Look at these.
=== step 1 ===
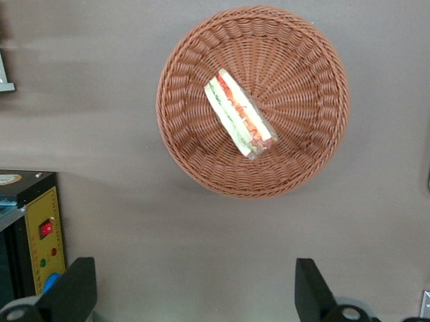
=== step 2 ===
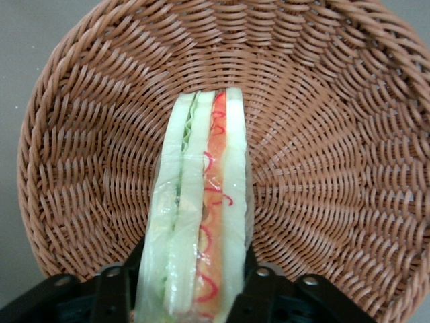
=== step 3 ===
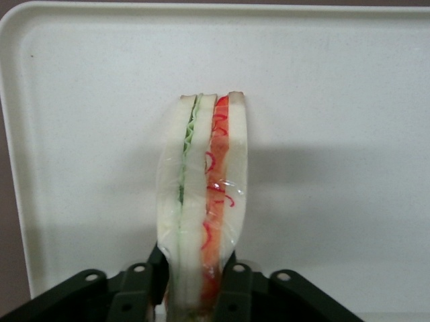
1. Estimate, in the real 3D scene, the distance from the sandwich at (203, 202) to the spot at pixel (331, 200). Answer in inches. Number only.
5.0
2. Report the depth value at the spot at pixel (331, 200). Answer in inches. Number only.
8.3
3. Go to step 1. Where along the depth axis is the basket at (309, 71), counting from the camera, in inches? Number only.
21.0
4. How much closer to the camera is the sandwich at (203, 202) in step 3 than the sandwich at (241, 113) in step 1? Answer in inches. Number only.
13.6
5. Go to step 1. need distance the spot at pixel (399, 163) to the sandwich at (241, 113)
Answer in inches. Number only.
12.1
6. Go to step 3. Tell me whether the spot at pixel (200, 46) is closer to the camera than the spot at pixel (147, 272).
No
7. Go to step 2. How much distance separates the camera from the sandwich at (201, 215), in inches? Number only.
5.3
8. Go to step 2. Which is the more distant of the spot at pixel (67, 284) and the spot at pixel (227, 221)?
spot at pixel (227, 221)
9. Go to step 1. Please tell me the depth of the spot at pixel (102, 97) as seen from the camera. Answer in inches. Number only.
23.1
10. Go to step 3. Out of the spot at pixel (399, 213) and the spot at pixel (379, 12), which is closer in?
spot at pixel (379, 12)
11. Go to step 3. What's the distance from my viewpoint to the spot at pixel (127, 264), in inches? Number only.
8.4
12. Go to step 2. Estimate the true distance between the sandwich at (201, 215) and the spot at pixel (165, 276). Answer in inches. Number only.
1.3
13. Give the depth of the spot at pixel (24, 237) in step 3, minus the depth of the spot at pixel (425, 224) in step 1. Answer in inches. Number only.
-15.4
